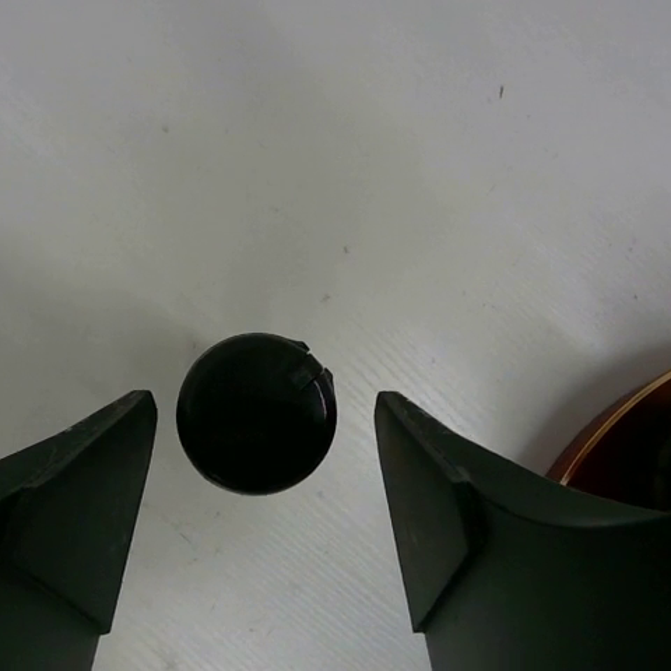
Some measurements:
Tell me the distance from the viewpoint to the red tray.
[A] 249 mm [B] 27 mm [C] 57 mm [D] 119 mm
-> A
How wide should I open the fingers to get around the black-capped bottle?
[A] 40 mm [B] 68 mm
-> A
How far back from the lens is the black-capped bottle?
[A] 136 mm [B] 79 mm [C] 234 mm
-> A
In three-dimensional space, how far apart are the red tray at pixel (647, 411) and the bare table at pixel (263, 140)?
[A] 217 mm [B] 131 mm
-> A
